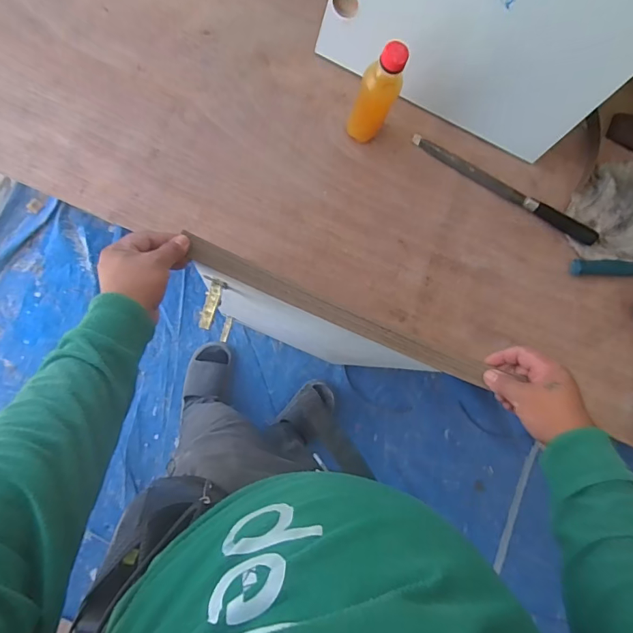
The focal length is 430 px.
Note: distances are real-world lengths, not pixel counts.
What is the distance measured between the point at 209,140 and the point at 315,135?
15.6 cm

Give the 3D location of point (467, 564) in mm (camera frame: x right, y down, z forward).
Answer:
(98, 161, 280)

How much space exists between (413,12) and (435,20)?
0.103 ft

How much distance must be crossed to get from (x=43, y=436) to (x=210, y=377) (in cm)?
87.1

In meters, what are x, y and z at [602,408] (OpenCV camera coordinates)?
(0.468, 0.150, 0.705)

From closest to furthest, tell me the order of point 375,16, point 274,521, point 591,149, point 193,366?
1. point 274,521
2. point 375,16
3. point 591,149
4. point 193,366

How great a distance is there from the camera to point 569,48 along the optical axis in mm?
544

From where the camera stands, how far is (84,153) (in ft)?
1.99

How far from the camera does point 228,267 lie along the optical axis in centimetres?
52.0

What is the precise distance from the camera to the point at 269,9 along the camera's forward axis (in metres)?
0.64

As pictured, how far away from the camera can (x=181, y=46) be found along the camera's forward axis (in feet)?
2.04

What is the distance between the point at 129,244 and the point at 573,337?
0.67 m

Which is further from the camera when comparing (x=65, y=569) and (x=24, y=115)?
(x=24, y=115)

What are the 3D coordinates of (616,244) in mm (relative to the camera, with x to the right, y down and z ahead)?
(488, -117, 700)

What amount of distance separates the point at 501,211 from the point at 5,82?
737 mm

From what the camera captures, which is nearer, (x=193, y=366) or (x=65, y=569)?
(x=65, y=569)

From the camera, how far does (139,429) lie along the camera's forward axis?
3.910 ft

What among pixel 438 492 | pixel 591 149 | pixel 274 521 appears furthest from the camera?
pixel 438 492

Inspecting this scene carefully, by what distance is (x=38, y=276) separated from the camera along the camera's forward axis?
3.813 feet

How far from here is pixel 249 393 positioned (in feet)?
4.03

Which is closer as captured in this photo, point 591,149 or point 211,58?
point 211,58

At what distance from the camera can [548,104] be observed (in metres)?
0.60

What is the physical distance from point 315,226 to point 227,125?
0.19 meters
